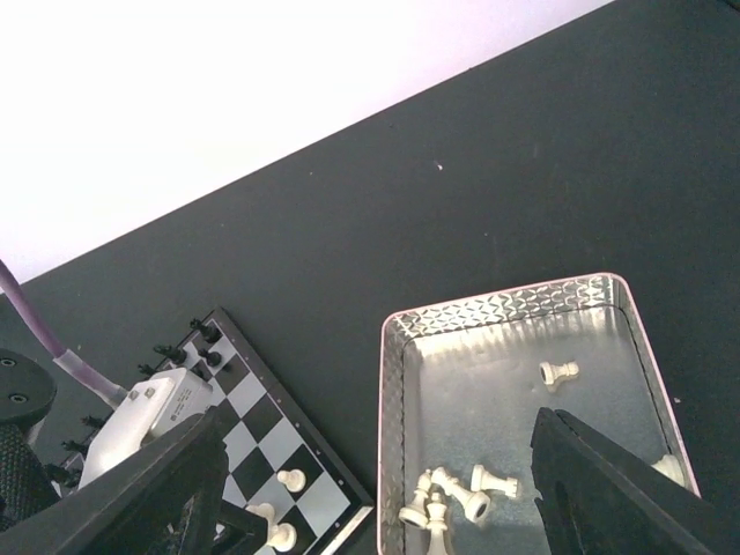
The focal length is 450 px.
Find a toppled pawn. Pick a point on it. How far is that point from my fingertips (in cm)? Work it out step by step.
Where the fingertips would meet: pixel (378, 436), depth ≈ 9.6 cm
Toppled pawn: pixel (476, 503), depth ≈ 27.9 cm
Ahead = object depth - fingertip depth = 27.9 - 9.6 = 18.3 cm
Right of the fingertips ≈ 6.7 cm
Down from the fingertips ≈ 10.6 cm
Total distance = sqrt(ahead^2 + right^2 + down^2) = sqrt(18.3^2 + 6.7^2 + 10.6^2) = 22.2 cm
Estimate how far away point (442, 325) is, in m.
0.363
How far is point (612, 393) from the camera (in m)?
0.296
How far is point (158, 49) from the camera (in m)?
0.529
